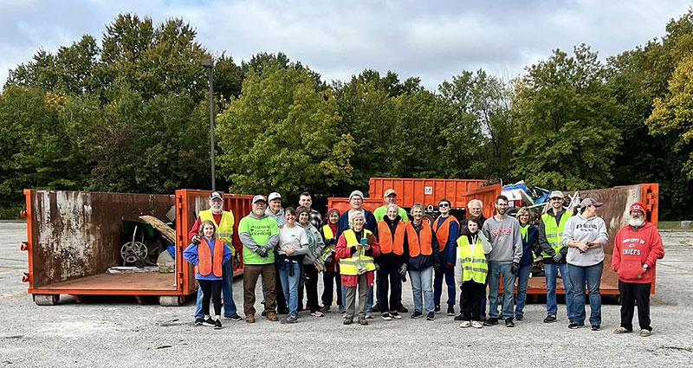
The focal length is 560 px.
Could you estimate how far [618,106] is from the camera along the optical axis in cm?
3192

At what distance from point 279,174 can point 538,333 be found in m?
23.4

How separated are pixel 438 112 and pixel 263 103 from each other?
35.4 feet

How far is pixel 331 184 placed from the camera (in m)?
30.4

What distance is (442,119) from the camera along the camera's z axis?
113ft

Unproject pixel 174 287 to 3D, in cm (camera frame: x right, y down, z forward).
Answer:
(-283, 171, 920)

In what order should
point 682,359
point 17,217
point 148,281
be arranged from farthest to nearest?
point 17,217 → point 148,281 → point 682,359

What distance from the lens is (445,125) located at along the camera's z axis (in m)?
34.4

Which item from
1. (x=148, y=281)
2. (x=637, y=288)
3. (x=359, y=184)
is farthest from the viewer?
(x=359, y=184)

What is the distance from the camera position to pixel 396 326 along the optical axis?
7469 millimetres

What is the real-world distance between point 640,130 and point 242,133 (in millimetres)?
25416

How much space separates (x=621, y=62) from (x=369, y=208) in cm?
4082

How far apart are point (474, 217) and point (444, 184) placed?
14708mm

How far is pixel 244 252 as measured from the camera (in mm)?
7840

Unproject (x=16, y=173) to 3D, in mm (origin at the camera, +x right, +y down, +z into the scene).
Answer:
(-23201, -732, 39312)

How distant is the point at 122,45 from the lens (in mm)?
52812

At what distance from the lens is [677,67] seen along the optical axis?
31156 mm

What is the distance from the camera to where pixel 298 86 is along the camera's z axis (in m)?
31.4

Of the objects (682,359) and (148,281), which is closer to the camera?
(682,359)

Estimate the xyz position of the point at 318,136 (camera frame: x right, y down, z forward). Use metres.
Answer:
(-1.51, -2.56, 29.98)

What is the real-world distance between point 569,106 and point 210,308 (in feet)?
88.1

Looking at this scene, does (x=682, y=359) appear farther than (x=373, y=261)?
No

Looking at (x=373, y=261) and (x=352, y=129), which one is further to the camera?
(x=352, y=129)
